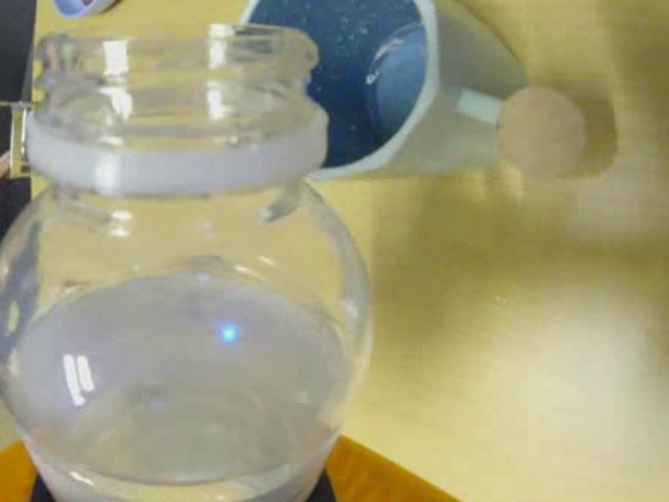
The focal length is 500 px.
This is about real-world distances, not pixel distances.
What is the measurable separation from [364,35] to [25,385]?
0.209 m

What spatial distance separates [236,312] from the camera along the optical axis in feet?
0.225

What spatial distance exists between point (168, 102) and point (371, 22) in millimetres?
176

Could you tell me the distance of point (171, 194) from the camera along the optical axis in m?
0.061

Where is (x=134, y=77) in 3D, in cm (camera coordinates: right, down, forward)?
(-2.4, -2.6, 5.6)

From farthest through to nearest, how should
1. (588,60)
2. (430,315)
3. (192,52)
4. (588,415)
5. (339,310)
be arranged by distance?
(430,315), (588,415), (588,60), (339,310), (192,52)

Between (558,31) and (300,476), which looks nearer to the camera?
(300,476)

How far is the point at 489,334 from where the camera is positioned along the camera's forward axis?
242 mm

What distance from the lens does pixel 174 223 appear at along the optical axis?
0.065 m

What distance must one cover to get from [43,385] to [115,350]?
1.5 cm

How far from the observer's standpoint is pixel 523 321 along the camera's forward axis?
230 mm

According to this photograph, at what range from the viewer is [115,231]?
0.208 feet

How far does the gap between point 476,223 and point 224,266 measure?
19.3 centimetres

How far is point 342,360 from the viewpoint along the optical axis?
0.268 ft

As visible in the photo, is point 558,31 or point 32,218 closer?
point 32,218

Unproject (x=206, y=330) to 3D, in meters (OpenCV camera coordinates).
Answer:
(-0.017, 0.013, 0.066)

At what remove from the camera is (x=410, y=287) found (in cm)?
26.7

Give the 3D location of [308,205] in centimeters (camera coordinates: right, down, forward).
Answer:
(-0.4, -0.8, 8.1)

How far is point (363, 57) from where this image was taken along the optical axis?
21.7 centimetres

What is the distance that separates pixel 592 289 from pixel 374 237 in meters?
0.124

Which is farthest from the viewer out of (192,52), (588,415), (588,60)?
(588,415)

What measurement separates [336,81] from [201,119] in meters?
0.169

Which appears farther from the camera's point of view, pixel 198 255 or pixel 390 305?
pixel 390 305
